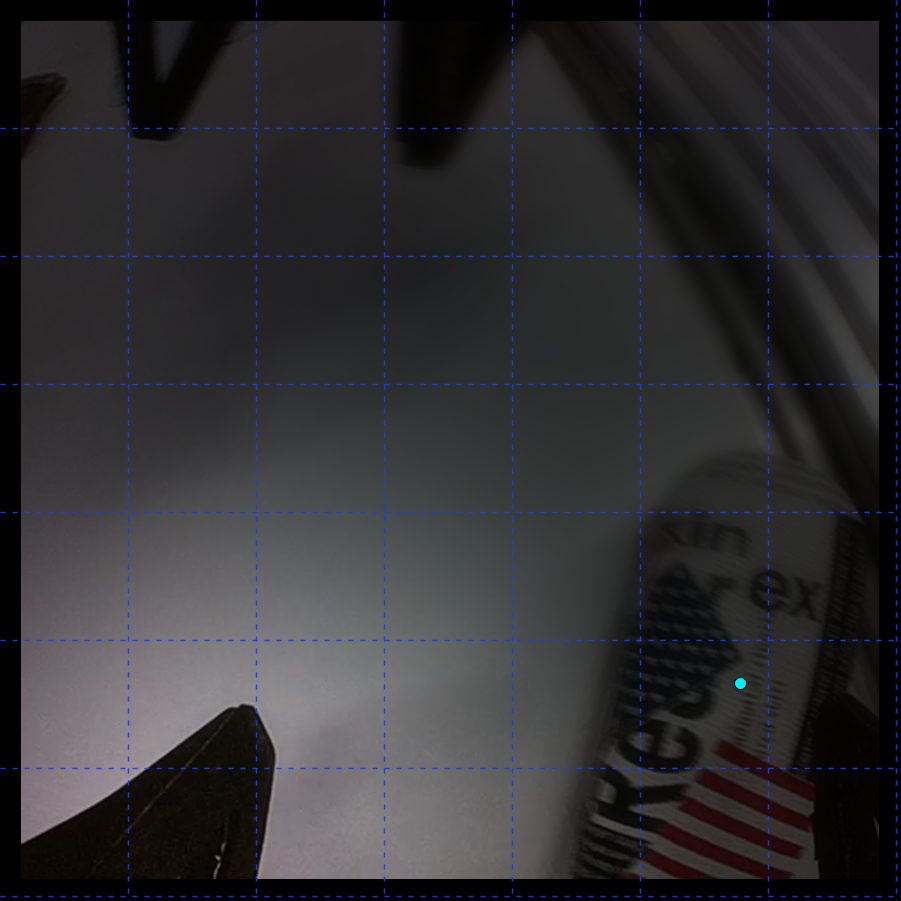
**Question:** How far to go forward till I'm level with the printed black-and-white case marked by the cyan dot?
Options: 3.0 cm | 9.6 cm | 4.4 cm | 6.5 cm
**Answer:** 3.0 cm

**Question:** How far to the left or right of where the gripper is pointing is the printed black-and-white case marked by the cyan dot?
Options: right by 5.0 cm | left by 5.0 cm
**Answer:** right by 5.0 cm

